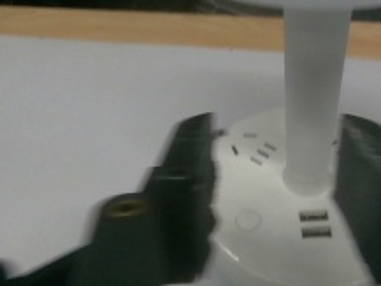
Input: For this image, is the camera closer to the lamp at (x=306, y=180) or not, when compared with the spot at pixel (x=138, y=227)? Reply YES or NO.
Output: NO
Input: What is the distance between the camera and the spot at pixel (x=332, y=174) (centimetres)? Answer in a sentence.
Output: The z-distance from the camera to the spot at pixel (x=332, y=174) is 18.3 cm.
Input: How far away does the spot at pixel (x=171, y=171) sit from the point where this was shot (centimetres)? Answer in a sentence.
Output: From the lens, the spot at pixel (x=171, y=171) is about 7.9 cm away.
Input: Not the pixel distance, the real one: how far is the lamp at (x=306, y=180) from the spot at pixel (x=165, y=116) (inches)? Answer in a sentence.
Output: Taking depth into account, the lamp at (x=306, y=180) and the spot at pixel (x=165, y=116) are 5.3 in apart.
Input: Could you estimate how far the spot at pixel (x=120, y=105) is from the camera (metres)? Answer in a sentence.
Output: Measured from the camera, the spot at pixel (x=120, y=105) is 0.303 m away.
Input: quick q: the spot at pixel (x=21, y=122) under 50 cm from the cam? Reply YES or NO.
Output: YES
